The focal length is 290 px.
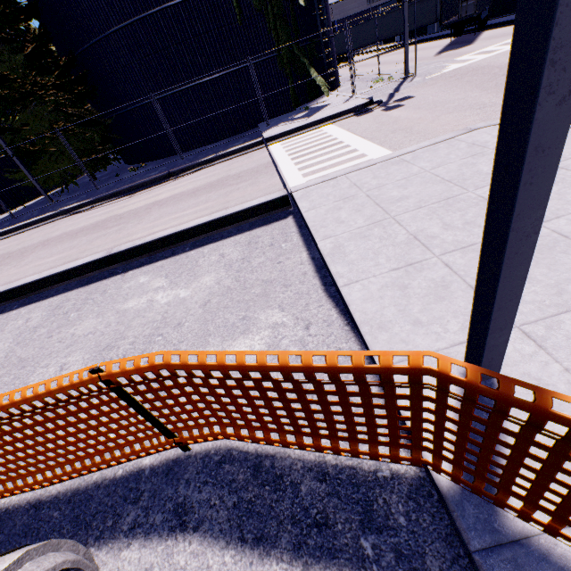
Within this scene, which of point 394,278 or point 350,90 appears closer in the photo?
point 394,278

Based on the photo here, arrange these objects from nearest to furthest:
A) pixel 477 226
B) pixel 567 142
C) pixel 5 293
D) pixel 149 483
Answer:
pixel 149 483 → pixel 477 226 → pixel 567 142 → pixel 5 293

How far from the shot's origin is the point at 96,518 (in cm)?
241

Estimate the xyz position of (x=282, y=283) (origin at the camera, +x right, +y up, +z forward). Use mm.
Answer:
(-52, 37, 4734)

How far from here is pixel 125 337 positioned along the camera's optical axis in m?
4.54

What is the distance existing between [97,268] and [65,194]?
51.8 feet

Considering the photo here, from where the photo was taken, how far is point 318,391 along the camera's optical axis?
5.65 feet

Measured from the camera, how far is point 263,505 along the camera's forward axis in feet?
7.03

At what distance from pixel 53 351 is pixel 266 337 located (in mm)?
4236

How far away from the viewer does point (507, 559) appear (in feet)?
4.97

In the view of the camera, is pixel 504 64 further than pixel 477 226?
Yes

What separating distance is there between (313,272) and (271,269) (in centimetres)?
84

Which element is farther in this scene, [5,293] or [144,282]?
[5,293]

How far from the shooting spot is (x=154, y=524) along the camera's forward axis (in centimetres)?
225

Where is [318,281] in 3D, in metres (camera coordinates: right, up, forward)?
(0.53, 0.06, 4.53)

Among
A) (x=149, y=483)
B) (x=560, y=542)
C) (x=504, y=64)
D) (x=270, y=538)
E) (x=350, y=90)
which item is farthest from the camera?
(x=350, y=90)

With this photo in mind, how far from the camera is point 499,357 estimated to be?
2.08 metres

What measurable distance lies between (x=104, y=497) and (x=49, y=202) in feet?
64.9

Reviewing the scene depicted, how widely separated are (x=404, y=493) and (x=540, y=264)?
2658mm

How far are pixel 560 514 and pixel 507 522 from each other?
0.30 metres

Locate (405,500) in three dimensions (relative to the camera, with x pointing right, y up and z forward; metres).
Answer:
(0.81, -1.45, 1.93)

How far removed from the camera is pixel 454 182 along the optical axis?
481 cm

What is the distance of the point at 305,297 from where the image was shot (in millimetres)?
4223
